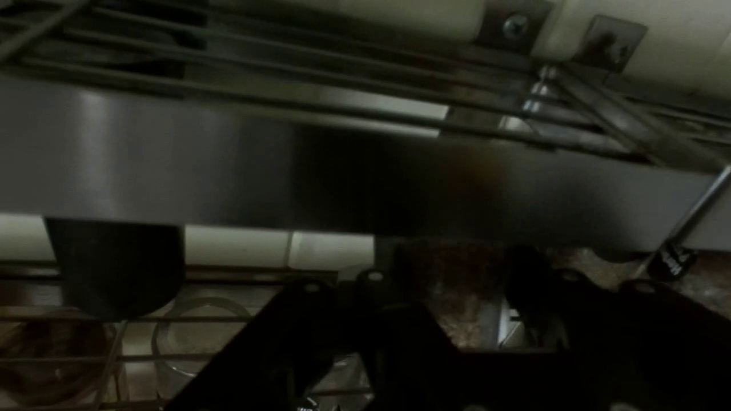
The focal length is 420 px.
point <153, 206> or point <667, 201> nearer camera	point <153, 206>
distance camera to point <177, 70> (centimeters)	10.5
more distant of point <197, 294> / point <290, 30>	point <197, 294>
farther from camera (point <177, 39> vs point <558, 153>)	point <177, 39>
